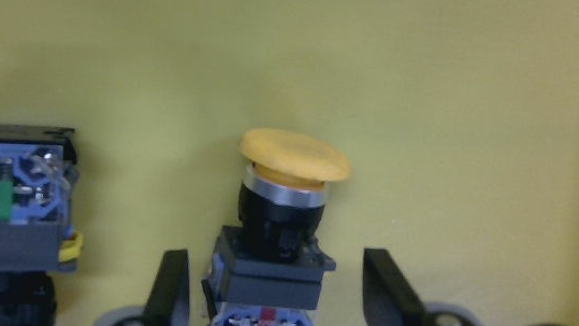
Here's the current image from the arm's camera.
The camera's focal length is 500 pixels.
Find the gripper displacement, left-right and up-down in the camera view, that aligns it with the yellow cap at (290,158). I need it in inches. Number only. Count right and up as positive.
[+0.2, +1.5]
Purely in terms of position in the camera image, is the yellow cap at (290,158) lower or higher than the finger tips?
higher
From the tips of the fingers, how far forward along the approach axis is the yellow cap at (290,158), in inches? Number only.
0.3
